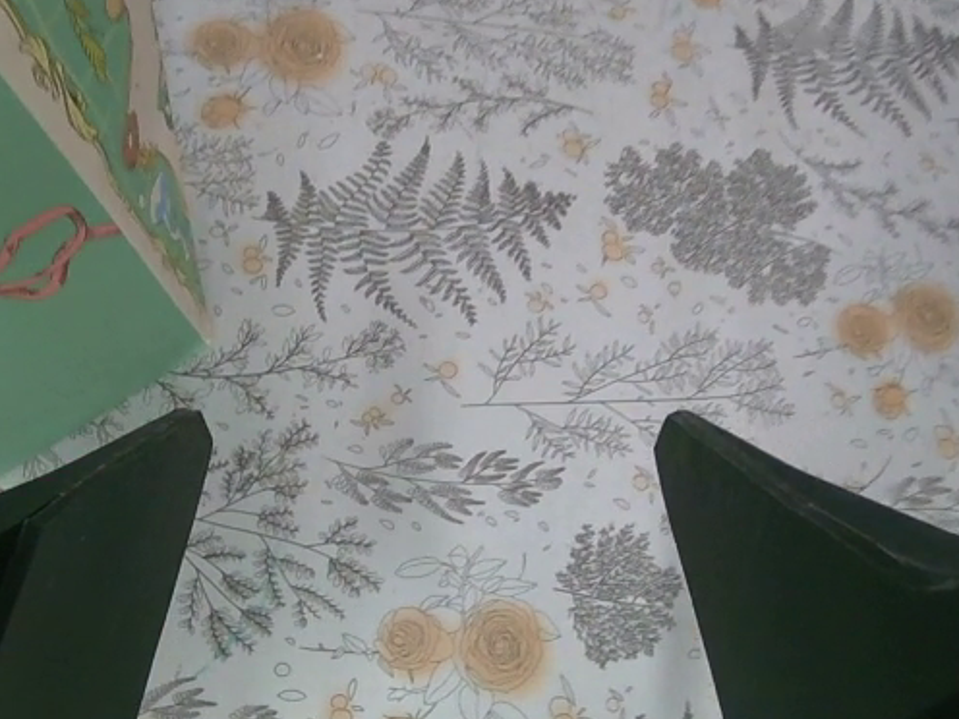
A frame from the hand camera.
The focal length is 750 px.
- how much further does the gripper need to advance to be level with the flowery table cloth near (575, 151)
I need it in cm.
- 25.1 centimetres.
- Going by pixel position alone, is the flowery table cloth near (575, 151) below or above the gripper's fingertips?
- Above.
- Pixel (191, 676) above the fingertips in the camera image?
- No.
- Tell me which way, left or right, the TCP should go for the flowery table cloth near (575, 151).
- Right.
